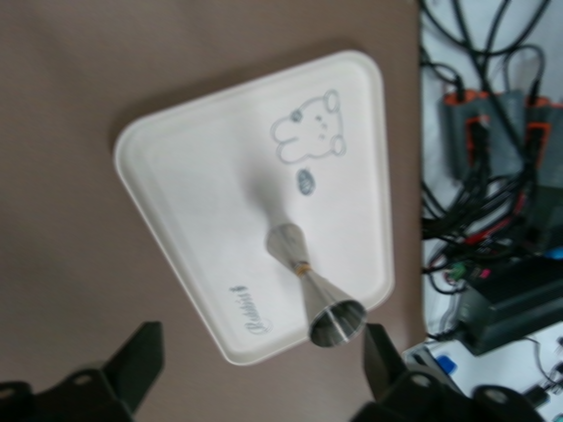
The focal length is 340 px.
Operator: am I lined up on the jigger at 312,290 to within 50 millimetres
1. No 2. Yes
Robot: 2. Yes
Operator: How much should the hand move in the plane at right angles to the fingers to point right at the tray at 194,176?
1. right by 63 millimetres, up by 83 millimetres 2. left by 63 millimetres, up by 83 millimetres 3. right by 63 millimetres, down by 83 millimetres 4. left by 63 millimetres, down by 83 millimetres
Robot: 2. left by 63 millimetres, up by 83 millimetres
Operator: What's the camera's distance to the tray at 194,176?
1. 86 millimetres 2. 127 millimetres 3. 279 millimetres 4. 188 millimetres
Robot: 3. 279 millimetres
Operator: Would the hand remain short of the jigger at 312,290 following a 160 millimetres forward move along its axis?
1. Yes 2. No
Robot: 2. No
